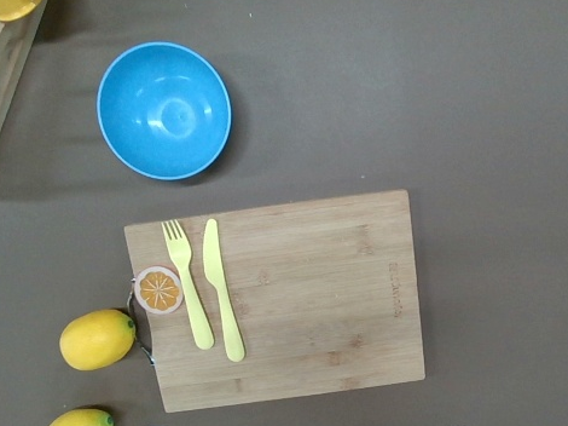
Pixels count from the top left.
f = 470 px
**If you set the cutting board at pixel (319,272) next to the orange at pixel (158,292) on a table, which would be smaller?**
orange

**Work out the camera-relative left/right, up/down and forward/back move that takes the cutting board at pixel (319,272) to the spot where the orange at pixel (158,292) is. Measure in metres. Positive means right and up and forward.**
(-0.188, -0.023, -0.006)

